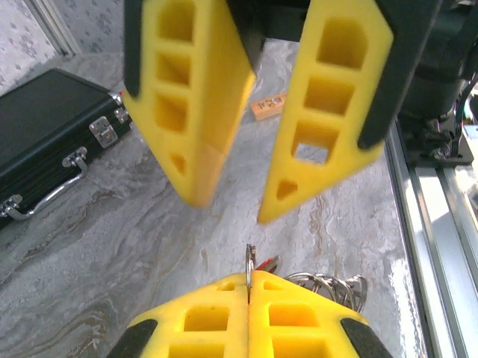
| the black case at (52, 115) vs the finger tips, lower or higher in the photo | Higher. |
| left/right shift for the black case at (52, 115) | Left by 0.264 meters. |
